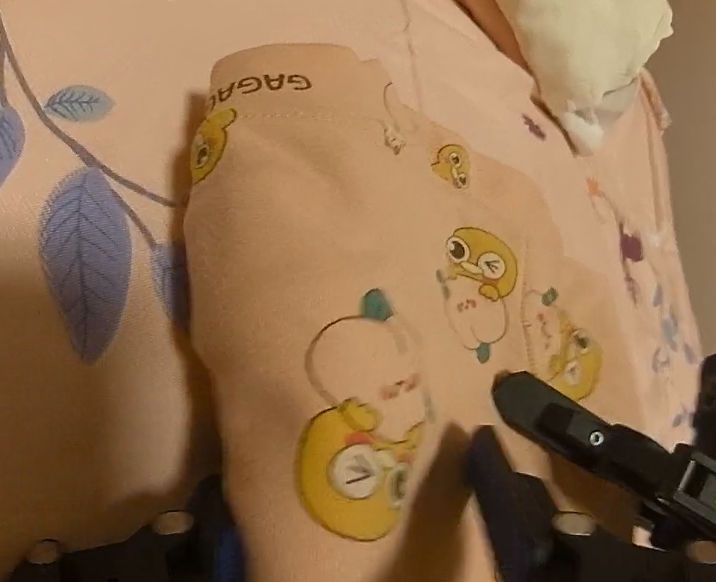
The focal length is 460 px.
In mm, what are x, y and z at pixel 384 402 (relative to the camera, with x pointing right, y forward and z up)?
(6, 95, -23)

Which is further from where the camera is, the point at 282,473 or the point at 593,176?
the point at 593,176

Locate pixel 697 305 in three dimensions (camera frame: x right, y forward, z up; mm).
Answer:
(746, 816, -20)

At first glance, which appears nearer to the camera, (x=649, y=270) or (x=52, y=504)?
(x=52, y=504)

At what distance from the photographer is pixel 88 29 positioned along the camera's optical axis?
0.103m

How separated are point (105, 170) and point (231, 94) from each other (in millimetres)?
37

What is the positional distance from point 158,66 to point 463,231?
0.116 meters

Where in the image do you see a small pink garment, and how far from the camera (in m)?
(381, 254), 0.111 m

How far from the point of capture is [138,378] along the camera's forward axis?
0.090 metres

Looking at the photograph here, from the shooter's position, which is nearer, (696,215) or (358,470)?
(358,470)

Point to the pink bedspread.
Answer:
[6, 29]

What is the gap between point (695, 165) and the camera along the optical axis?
85.3 cm

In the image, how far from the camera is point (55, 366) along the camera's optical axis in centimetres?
7.9

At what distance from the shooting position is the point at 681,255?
2.827ft

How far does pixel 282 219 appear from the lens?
9.8cm

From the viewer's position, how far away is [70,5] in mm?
100

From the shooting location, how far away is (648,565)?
6.1 centimetres

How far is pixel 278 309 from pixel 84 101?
78mm
